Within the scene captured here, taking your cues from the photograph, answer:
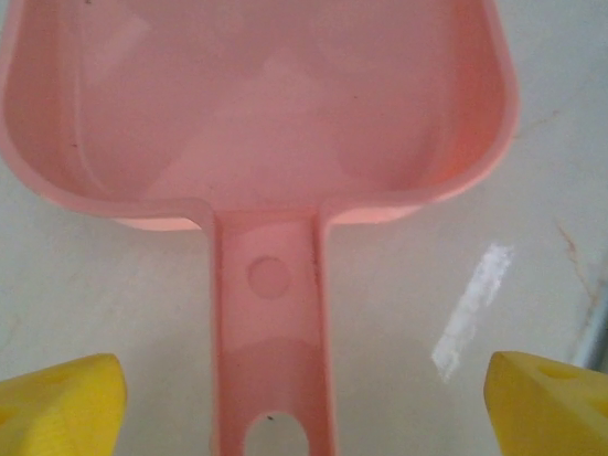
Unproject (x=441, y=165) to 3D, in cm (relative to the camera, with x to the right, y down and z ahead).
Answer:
(4.5, -2.1, 14.1)

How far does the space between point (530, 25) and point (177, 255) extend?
14.6cm

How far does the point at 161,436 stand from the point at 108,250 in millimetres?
55

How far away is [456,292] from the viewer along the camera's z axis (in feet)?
0.440

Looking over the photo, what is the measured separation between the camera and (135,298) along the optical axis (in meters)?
0.127

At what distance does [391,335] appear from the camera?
130 mm

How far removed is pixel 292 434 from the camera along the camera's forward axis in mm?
123

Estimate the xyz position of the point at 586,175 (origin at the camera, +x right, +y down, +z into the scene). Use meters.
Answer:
(0.094, -0.018, 0.144)

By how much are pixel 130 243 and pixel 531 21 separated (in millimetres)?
158

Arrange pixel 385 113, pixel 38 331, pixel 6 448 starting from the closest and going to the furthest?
pixel 6 448 → pixel 38 331 → pixel 385 113

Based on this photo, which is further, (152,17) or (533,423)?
(152,17)

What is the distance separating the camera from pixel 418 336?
0.131m

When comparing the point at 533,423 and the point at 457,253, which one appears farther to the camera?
the point at 457,253

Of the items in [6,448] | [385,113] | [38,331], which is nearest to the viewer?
[6,448]

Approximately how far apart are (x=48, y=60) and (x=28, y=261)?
0.216 ft

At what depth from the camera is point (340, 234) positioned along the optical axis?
0.134m

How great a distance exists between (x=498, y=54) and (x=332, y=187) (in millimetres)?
75

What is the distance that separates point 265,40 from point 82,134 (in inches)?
2.65

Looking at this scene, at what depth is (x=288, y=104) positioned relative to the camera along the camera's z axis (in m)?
0.141

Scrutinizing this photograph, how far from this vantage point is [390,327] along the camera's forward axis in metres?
0.131

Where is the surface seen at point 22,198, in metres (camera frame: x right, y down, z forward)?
(-0.086, -0.009, 0.129)

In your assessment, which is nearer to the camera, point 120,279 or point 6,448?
point 6,448

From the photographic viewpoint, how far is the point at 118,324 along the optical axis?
0.410ft
